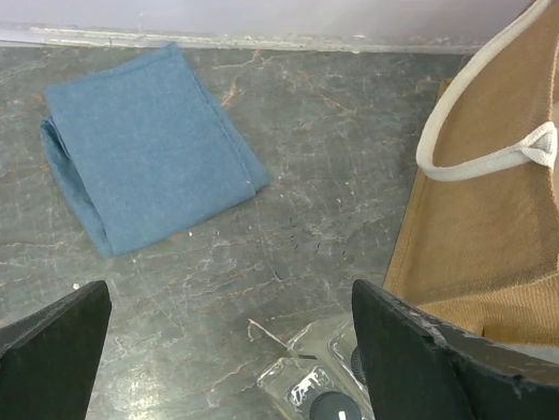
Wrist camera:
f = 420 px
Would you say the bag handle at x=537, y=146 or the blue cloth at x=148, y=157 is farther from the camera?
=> blue cloth
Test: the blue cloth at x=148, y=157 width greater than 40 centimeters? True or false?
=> False
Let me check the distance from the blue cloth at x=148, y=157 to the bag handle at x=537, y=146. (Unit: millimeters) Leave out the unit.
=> 379
